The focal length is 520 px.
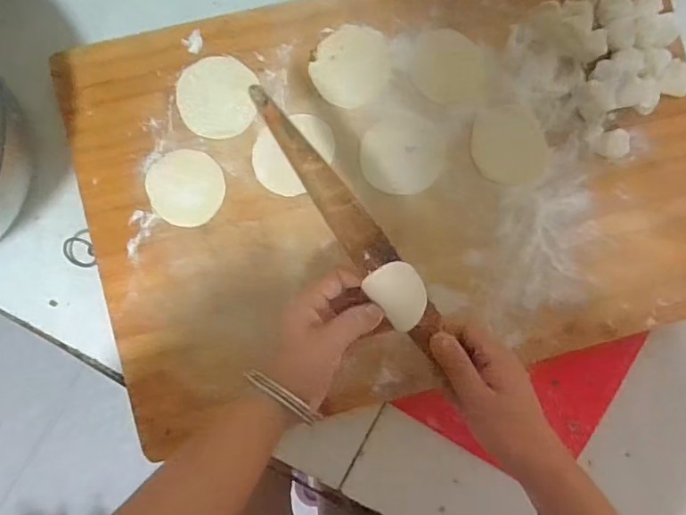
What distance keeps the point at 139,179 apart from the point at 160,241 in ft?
0.186

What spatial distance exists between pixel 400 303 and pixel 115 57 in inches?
13.10

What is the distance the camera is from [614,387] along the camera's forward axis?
19.35 inches

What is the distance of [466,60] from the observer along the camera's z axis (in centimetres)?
46.9

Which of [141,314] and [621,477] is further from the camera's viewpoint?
[621,477]

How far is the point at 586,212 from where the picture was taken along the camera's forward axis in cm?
47.3

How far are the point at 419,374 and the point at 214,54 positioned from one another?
1.110 ft

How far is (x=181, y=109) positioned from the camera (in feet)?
1.497

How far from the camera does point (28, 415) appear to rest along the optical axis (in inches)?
55.25

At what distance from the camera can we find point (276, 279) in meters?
0.456

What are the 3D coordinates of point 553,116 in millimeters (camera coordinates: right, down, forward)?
(195, -131, 477)

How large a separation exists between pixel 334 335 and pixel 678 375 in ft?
1.233

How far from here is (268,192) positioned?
457 mm

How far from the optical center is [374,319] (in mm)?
366

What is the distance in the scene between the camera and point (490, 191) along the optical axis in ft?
1.548

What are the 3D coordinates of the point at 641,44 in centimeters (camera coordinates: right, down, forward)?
(27.5, -19.5, 47.3)

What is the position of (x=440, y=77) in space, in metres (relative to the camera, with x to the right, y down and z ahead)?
(0.088, -0.163, 0.467)

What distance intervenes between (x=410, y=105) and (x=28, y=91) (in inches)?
13.22

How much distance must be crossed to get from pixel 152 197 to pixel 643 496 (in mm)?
537
